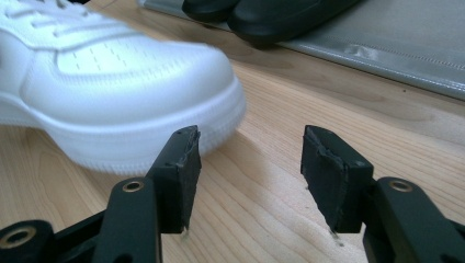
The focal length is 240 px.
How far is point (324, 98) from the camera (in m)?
0.20
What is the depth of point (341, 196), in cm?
7.3
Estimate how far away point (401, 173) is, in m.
0.15
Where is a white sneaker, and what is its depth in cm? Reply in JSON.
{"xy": [109, 87], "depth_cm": 11.2}
